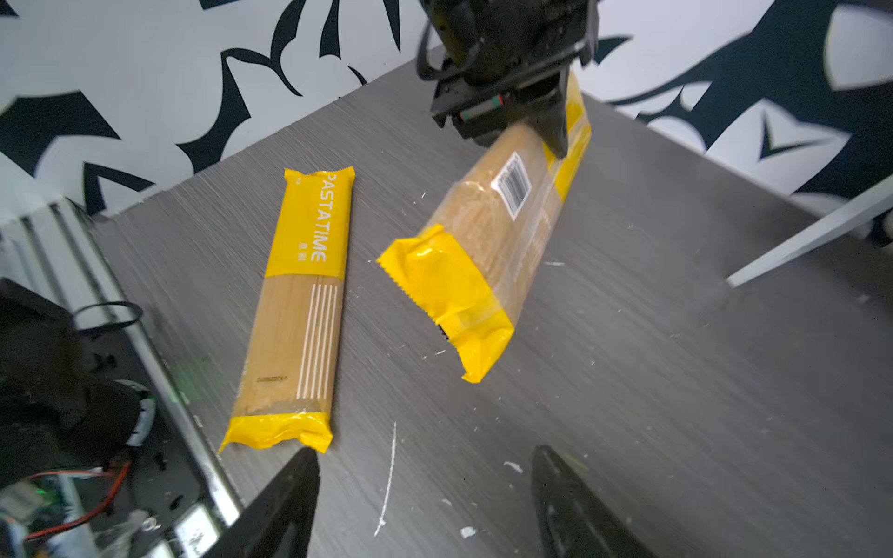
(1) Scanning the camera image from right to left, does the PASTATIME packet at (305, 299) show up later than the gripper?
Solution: yes
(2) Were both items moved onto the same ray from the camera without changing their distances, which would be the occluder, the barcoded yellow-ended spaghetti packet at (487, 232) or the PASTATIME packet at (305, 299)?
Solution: the barcoded yellow-ended spaghetti packet
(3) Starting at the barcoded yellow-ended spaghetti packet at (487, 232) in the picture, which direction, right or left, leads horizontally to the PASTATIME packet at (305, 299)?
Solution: left
